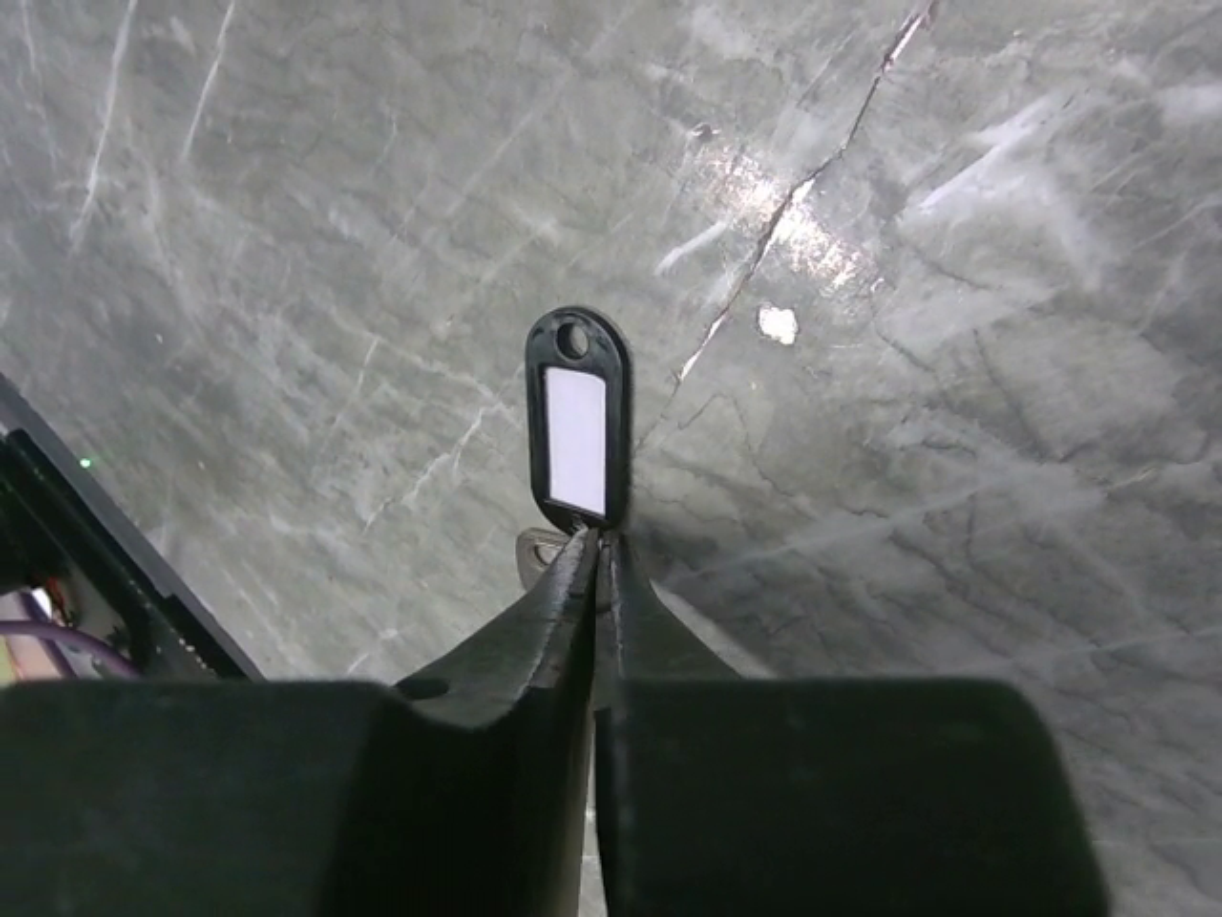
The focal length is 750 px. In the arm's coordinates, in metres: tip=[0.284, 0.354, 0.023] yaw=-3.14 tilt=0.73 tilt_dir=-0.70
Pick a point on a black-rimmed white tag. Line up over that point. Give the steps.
Black-rimmed white tag: pixel (579, 363)
Going straight down, the gripper lands at: (621, 531)
Gap right in the picture: about -0.007 m
Gap up in the picture: about 0.036 m
Picture right, in the arm's axes = (cos(yaw), sin(yaw)) = (cos(-3.14), sin(-3.14)) = (-1.000, -0.002)
Picture up, in the arm's axes = (-sin(yaw), cos(yaw)) = (0.002, -1.000)
Move = gap right * picture right + gap up * picture up = -0.007 * (-1.000, -0.002) + 0.036 * (0.002, -1.000) = (0.007, -0.036) m
New position = tip + move = (0.284, 0.354) + (0.007, -0.036) = (0.291, 0.318) m
Length of the move = sqrt(0.007^2 + (-0.036)^2) = 0.037 m
Lined up before the move (within 0.02 m)? 0.037 >= 0.02, so no
